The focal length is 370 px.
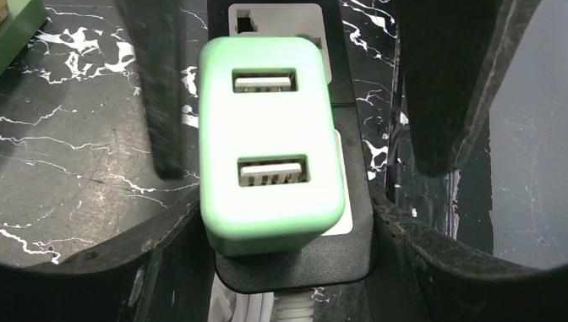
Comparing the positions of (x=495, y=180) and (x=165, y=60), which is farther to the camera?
(x=495, y=180)

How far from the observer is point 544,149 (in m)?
0.431

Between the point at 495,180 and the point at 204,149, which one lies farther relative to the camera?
the point at 495,180

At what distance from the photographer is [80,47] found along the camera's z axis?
27.1cm

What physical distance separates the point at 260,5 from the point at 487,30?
82 mm

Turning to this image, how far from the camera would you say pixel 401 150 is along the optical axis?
35.3cm

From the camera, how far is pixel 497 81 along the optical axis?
7.9cm

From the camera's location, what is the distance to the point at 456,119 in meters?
0.085

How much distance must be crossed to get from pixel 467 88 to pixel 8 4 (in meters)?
0.278

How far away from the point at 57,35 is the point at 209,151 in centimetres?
27.1

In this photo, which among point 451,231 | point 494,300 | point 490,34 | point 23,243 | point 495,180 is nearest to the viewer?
point 494,300

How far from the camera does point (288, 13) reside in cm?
13.2

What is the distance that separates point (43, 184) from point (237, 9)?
7.48 inches

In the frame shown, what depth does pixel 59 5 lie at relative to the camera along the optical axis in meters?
0.274

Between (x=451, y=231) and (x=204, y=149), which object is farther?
(x=451, y=231)

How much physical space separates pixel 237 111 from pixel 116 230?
0.706ft

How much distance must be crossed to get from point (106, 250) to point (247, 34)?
0.272 ft

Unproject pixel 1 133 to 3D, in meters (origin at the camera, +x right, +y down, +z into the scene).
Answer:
(-0.183, -0.018, 0.239)

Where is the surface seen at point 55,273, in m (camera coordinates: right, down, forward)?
(-0.027, 0.013, 0.045)

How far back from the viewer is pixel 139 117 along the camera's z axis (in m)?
0.272

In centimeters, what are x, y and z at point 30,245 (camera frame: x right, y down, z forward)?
(-15.6, 5.2, 22.8)

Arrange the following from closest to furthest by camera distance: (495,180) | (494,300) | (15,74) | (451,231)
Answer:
(494,300) → (15,74) → (451,231) → (495,180)

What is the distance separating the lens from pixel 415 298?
0.076 metres
